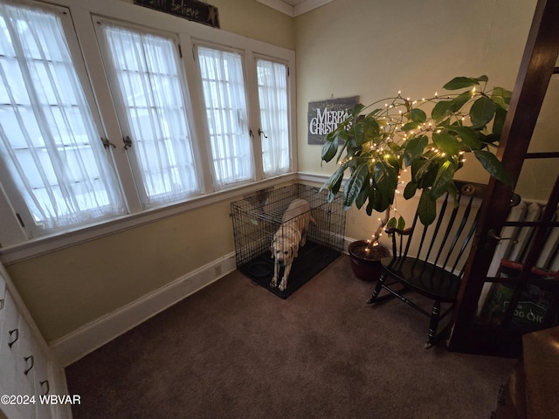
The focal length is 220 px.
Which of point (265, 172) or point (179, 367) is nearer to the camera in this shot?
point (179, 367)

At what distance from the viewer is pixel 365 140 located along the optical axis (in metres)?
1.41

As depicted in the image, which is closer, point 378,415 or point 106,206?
point 378,415

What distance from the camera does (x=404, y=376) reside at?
1.28 metres

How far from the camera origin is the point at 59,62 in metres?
1.19

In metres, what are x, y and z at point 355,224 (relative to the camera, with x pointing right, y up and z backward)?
(0.83, -0.17, -2.42)

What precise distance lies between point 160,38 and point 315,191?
1934mm

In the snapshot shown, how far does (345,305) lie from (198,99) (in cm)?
202

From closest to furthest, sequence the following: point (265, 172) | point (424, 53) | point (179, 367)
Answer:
point (179, 367)
point (424, 53)
point (265, 172)

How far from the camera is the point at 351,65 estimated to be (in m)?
2.02

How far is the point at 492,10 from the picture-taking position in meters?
1.36

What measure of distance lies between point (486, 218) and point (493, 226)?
6cm

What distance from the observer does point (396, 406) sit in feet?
3.77

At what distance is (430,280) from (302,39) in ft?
8.13

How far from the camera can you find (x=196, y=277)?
6.57 ft

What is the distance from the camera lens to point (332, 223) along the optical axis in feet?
8.56

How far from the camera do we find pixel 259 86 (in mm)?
2137

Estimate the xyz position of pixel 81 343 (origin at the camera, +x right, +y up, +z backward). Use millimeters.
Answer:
(-1305, -884, -1458)

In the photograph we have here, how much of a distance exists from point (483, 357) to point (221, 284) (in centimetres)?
197

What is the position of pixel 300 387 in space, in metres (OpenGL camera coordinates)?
(0.12, -1.01, -1.25)

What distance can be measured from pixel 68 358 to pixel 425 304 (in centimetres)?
257

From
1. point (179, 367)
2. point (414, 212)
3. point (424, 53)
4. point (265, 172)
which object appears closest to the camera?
point (179, 367)
